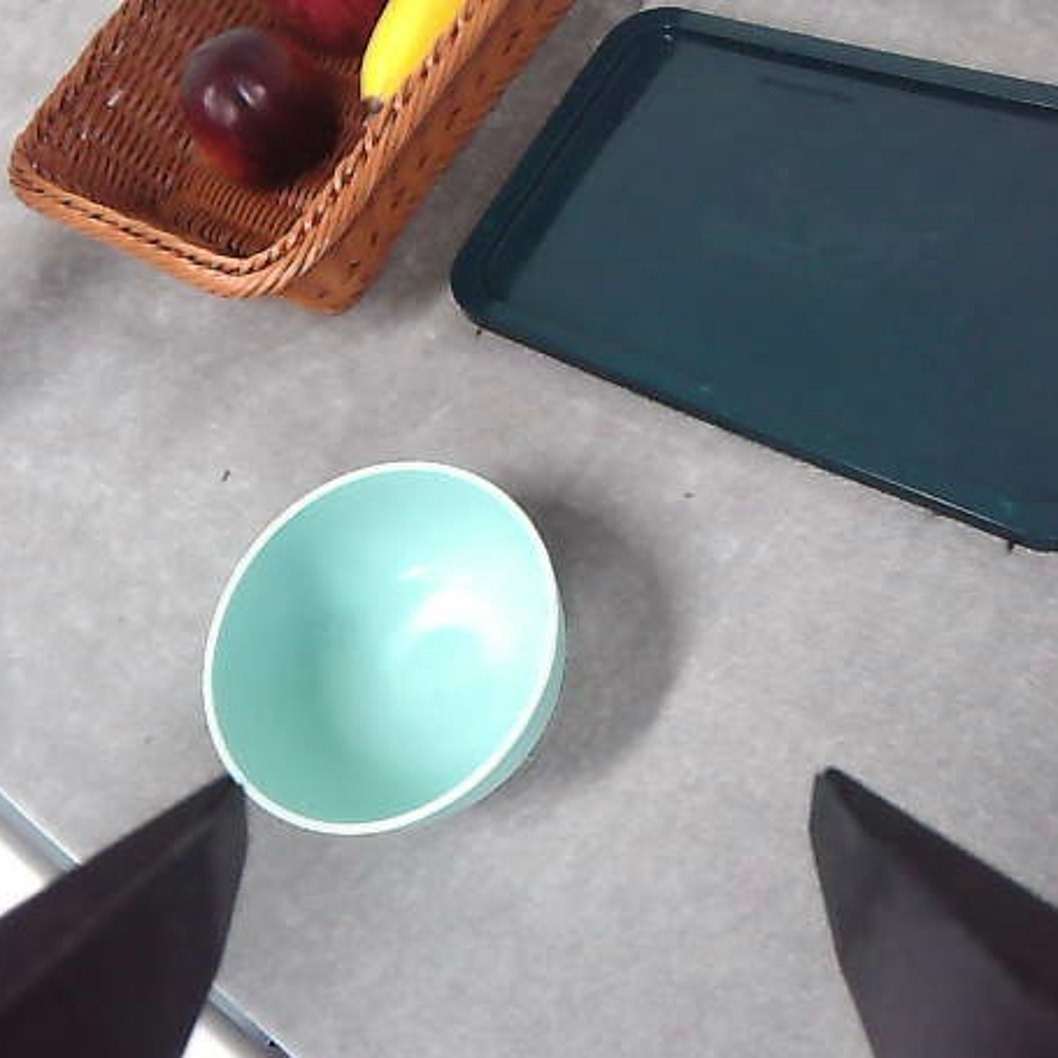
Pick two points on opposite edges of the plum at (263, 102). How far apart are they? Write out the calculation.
Physical size: about 6.1 cm
Endpoints: (198, 146), (314, 68)
Apparent size = sqrt((314 - 198)^2 + (146 - 68)^2) = 140 px
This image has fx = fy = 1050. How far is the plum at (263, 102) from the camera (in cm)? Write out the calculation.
Depth = focal length * physical size / apparent size = 1050 * 6.1 / 140 = 45.8 cm
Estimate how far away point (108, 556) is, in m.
0.444
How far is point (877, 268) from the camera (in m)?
0.371
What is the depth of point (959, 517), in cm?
32.9
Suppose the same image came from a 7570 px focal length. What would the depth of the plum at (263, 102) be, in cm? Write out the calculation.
Depth = focal length * physical size / apparent size = 7570 * 6.1 / 140 = 329.8 cm
